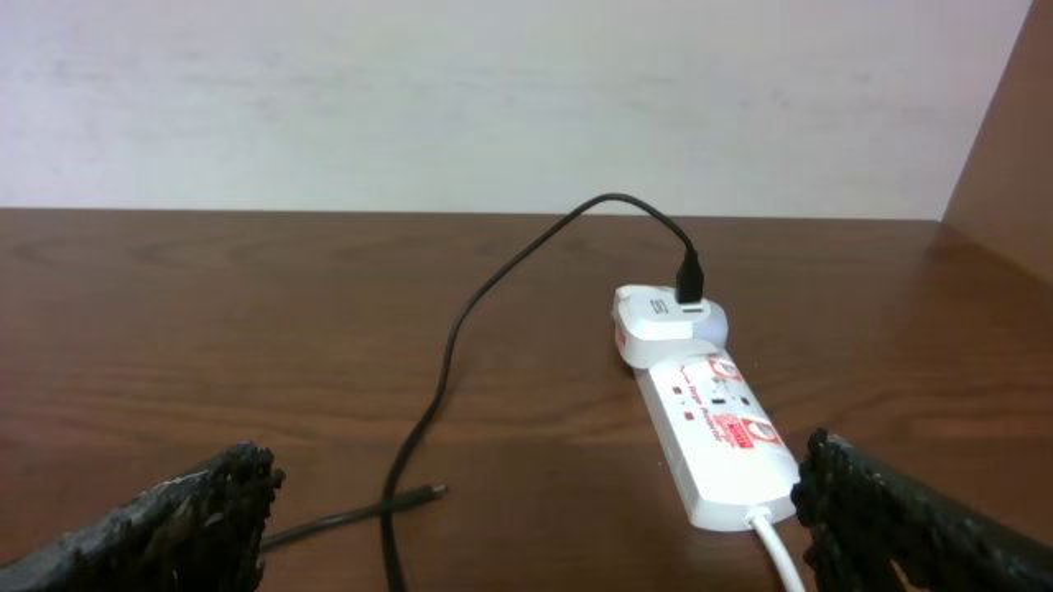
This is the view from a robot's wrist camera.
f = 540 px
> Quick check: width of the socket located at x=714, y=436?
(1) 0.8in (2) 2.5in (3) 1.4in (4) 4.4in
(2)
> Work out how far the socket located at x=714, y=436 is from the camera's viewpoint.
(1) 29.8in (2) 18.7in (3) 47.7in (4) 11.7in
(4)
